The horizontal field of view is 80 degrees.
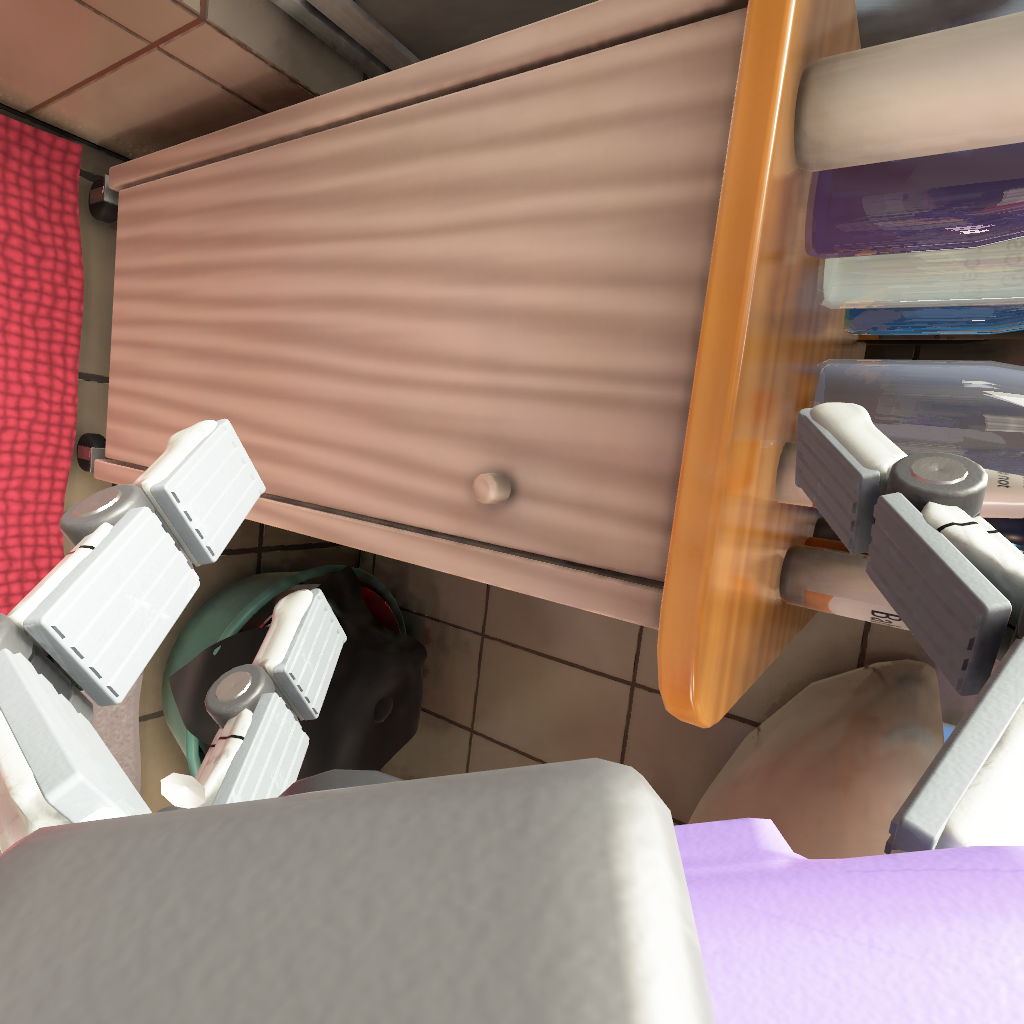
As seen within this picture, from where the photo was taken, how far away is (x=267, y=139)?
1.611ft

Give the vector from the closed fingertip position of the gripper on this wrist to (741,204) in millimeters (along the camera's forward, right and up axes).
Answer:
(99, 91, 124)

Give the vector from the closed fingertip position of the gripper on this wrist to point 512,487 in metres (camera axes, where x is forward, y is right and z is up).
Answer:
(0.212, -0.005, 0.011)

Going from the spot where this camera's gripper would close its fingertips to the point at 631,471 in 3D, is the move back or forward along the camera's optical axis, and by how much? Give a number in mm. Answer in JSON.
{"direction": "forward", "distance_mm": 169}

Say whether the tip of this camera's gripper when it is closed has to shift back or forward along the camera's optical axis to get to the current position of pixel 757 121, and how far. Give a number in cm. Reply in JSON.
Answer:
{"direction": "forward", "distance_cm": 9.5}

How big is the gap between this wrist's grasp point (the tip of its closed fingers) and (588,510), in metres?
0.188

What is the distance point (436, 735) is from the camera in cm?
100.1

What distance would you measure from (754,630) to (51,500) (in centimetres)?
73.2

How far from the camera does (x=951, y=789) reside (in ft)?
0.222

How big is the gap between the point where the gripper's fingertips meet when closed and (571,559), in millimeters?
195

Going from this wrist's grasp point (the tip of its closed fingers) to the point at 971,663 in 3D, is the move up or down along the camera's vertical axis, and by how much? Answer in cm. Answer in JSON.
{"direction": "down", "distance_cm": 2.7}

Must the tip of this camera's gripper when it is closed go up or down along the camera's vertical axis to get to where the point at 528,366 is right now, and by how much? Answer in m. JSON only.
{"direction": "up", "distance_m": 0.081}

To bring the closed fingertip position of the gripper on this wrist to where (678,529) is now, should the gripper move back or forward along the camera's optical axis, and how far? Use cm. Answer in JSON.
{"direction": "forward", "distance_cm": 11.6}

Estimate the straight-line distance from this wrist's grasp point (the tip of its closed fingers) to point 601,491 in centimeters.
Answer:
18.5

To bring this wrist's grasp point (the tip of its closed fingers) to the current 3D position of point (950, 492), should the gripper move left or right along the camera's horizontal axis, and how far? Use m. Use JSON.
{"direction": "right", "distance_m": 0.071}

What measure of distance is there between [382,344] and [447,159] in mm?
124

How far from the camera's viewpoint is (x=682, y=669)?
0.276 meters

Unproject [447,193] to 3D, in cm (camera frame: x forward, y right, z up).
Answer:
(39.0, -4.1, 20.4)

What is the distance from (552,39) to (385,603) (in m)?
0.756

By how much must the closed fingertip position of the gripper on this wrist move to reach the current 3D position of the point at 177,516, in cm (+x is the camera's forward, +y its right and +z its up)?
(-3.2, -7.2, -0.5)
